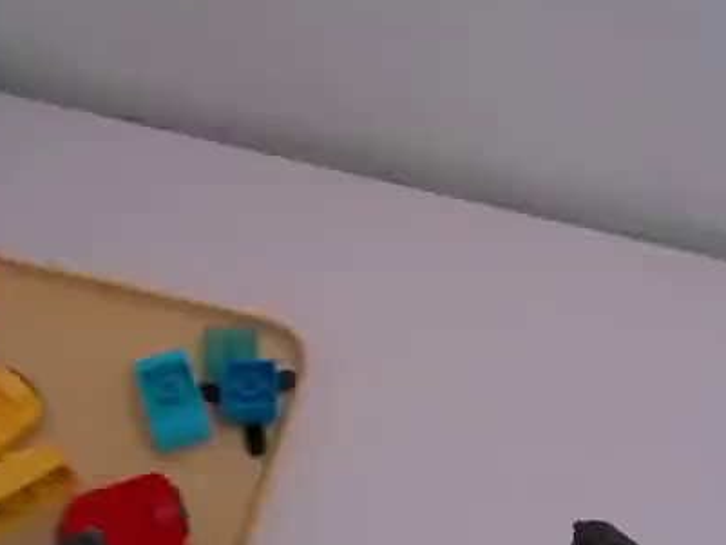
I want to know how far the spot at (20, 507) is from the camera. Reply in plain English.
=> Measured from the camera, the spot at (20, 507) is 35.8 cm away.
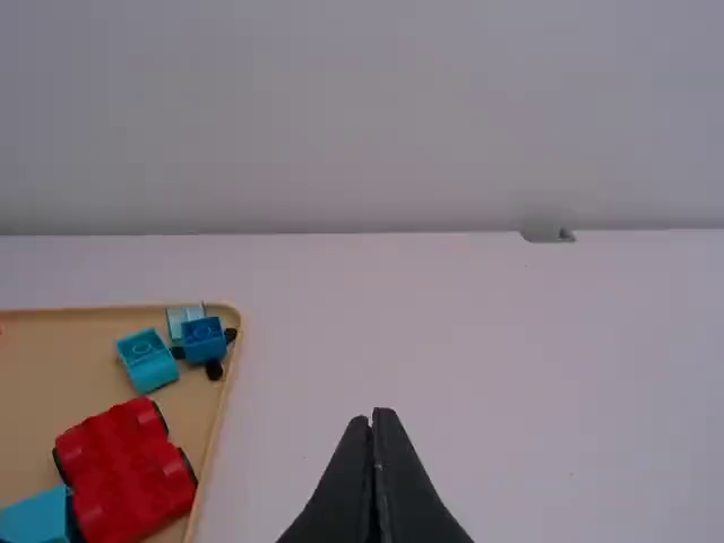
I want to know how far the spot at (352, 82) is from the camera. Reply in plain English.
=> Measured from the camera, the spot at (352, 82) is 49.7 cm away.
